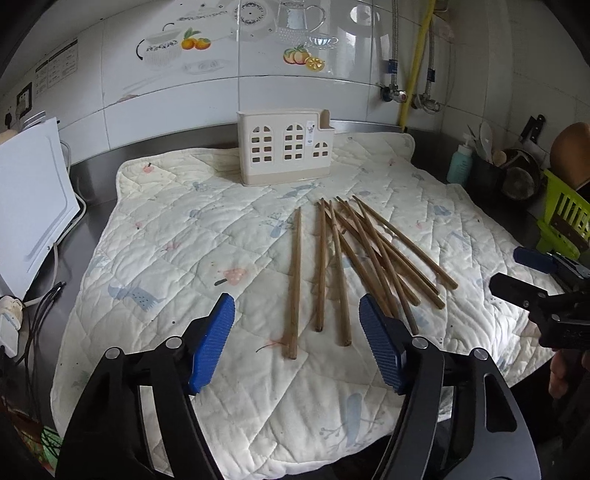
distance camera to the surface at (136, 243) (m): 0.278
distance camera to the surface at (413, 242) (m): 0.299
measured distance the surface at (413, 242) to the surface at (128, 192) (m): 0.566
